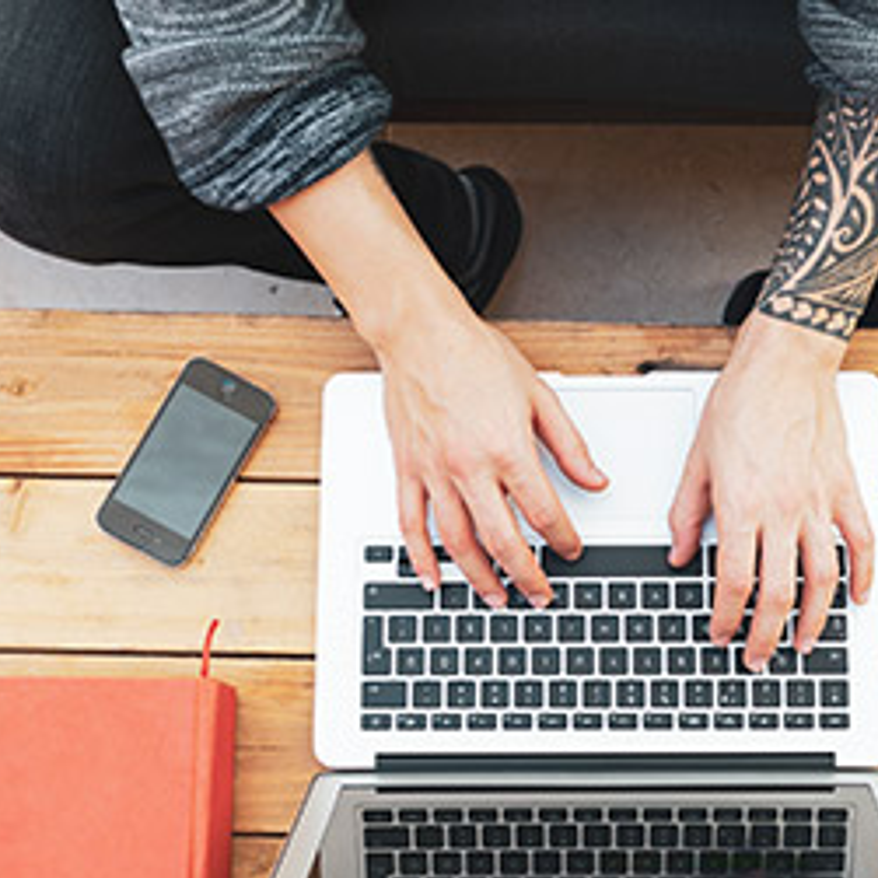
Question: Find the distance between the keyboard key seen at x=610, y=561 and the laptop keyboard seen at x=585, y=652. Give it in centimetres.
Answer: 5.3 centimetres

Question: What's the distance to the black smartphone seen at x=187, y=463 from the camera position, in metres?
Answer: 0.899 metres

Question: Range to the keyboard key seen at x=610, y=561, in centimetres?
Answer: 87.5 centimetres

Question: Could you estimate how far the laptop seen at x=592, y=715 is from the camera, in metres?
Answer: 0.861 metres

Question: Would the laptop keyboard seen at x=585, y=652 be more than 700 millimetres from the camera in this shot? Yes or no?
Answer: Yes

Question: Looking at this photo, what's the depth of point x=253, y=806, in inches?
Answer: 34.8 inches

